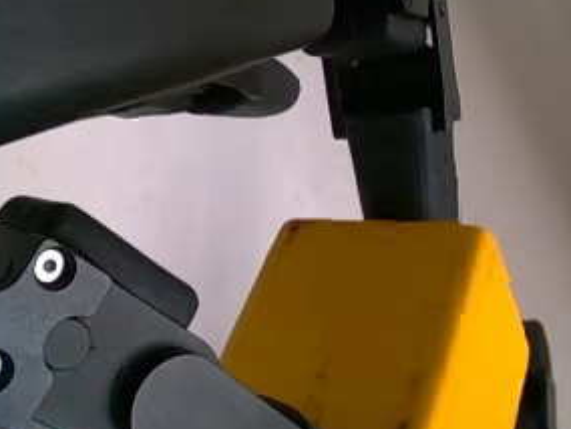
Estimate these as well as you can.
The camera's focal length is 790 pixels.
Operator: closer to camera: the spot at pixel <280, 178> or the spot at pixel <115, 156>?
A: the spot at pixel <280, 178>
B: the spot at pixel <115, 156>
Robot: B
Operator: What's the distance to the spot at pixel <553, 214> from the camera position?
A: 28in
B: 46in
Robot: A
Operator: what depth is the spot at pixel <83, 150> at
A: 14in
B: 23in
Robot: A
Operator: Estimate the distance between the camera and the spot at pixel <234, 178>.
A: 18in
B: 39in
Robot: A
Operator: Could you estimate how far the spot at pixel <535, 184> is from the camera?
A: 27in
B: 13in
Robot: A
